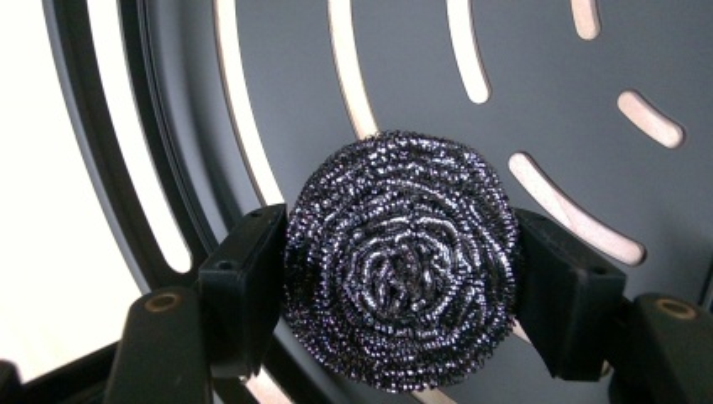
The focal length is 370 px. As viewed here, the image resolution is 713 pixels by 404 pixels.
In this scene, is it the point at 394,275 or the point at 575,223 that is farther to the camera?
the point at 575,223

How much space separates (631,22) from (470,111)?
2.36 inches

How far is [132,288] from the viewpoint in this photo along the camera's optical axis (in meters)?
0.140

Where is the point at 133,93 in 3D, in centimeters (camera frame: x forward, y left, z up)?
(13.3, 8.2, 4.0)

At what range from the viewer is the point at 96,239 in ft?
0.458

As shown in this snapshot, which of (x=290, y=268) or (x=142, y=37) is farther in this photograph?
(x=142, y=37)

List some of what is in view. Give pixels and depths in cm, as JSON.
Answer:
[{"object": "tray", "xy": [587, 101], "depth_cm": 12.4}, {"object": "scourer", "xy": [402, 260], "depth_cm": 6.4}]

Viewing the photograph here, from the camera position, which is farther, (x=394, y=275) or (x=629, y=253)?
(x=629, y=253)

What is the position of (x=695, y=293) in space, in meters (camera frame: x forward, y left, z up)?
(0.126, -0.117, -0.032)

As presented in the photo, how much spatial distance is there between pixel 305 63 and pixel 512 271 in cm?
9.8

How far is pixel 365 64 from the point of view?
127 millimetres

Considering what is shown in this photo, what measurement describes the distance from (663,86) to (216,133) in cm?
15.4

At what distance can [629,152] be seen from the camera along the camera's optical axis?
12.4 centimetres

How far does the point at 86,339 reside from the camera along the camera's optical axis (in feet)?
0.468

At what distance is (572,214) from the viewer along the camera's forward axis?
0.126m

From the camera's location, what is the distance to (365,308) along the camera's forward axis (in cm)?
6.5

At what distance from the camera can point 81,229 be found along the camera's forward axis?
14.0 cm

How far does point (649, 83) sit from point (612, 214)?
0.149 feet
